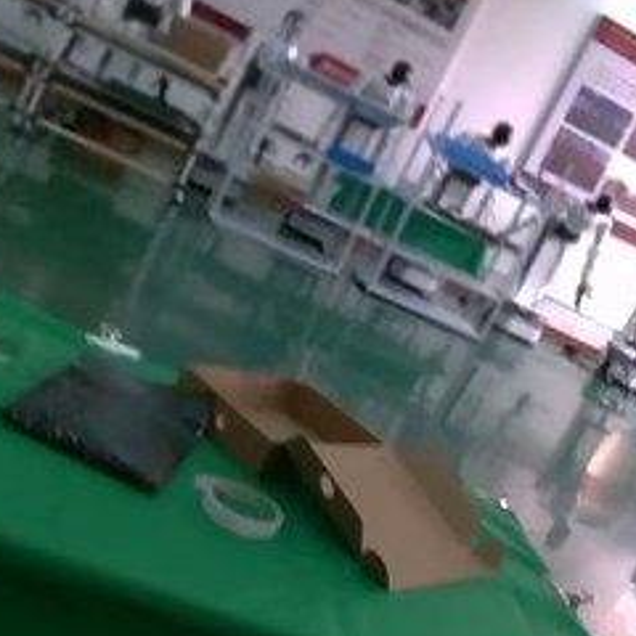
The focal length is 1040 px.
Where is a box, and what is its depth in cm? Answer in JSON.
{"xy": [401, 510], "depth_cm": 123.9}
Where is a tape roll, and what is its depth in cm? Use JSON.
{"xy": [242, 510], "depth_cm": 107.2}
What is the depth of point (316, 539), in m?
1.115
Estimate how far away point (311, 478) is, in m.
1.172
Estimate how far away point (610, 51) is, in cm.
791.5
